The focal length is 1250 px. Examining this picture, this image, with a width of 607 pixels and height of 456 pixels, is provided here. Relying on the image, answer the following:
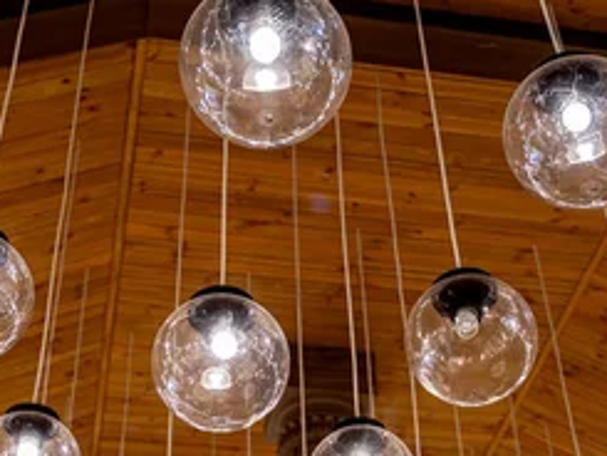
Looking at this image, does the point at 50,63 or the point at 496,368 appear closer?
the point at 496,368

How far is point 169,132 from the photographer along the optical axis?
242 inches

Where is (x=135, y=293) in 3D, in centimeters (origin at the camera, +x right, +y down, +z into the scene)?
(-96, 37, 707)

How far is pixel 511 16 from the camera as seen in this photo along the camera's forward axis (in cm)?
543

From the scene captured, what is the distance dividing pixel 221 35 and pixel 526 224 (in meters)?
4.10

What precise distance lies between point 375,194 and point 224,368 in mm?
3353

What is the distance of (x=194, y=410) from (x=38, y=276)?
3726mm

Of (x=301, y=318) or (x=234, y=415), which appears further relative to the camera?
(x=301, y=318)

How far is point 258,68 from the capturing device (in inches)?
105

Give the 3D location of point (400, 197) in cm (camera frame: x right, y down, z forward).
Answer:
(49, -16, 639)

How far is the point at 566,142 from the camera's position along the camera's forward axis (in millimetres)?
2734

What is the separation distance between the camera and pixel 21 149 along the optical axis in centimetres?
592

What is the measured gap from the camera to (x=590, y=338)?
7157 mm

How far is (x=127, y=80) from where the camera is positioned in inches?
232

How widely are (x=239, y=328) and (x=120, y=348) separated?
4.39 m

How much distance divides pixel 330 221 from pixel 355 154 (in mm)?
503

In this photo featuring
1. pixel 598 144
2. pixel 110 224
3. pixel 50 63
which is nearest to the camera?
pixel 598 144

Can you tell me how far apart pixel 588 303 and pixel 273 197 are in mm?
1928

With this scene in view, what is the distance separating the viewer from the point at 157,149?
623 cm

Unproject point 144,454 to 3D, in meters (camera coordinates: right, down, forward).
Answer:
(-1.07, 1.52, 8.30)

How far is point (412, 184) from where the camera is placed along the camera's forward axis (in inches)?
250

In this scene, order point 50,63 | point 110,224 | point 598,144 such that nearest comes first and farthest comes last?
point 598,144, point 50,63, point 110,224

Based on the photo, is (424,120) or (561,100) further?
(424,120)
